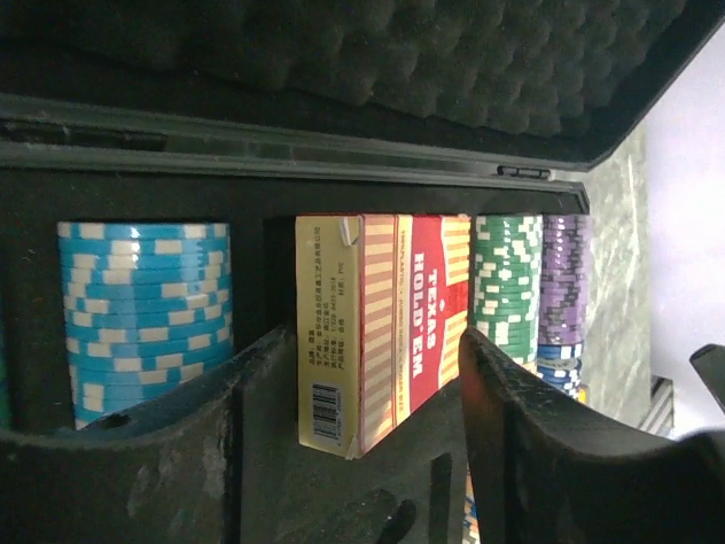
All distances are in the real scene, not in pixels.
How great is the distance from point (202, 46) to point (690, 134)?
1.664 feet

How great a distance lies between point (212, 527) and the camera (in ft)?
0.270

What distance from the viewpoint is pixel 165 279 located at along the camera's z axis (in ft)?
0.384

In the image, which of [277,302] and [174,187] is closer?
[174,187]

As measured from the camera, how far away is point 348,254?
0.418ft

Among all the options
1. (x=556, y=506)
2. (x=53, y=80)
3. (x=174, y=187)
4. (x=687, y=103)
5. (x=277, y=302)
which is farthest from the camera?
(x=687, y=103)

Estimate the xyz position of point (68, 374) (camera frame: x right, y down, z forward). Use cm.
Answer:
(-6.9, 2.4, 12.2)

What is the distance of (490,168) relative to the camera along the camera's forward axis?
0.707 ft

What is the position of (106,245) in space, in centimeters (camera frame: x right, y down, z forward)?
(-5.6, -0.6, 11.2)

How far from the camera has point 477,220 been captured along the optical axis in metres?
0.213

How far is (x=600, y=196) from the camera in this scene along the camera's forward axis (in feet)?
1.320

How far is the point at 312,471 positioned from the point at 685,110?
1.646 ft

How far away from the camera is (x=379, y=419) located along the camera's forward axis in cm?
14.3

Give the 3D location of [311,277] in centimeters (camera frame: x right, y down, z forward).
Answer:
(-1.3, 0.1, 13.5)

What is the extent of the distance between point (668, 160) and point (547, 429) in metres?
0.535

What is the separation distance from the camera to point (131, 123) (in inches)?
4.74

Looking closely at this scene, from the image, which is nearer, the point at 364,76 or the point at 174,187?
the point at 174,187

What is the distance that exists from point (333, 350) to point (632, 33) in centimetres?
21.0

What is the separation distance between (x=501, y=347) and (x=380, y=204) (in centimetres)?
9.0

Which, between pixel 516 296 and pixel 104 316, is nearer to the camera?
pixel 104 316

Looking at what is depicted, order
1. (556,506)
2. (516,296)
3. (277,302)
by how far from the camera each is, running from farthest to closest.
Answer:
(516,296), (277,302), (556,506)

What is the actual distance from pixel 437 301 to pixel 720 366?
14.3 centimetres

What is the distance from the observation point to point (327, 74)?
0.510 feet
